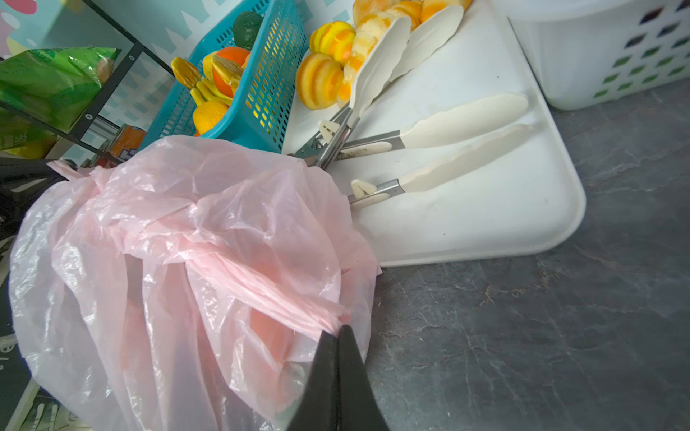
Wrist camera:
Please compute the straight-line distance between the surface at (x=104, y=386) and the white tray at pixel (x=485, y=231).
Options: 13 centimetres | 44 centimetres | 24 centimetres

24 centimetres

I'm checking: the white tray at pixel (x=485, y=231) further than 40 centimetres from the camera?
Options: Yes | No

No

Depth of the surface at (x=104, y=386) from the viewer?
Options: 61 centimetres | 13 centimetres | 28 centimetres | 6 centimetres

13 centimetres

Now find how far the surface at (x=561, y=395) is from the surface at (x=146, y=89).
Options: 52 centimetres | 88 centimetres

88 centimetres

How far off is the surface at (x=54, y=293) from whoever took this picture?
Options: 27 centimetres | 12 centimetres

12 centimetres

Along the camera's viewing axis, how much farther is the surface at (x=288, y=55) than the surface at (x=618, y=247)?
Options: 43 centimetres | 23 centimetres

23 centimetres

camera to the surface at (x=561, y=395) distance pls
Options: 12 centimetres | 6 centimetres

12 centimetres

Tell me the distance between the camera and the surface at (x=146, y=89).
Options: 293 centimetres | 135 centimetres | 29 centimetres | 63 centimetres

63 centimetres

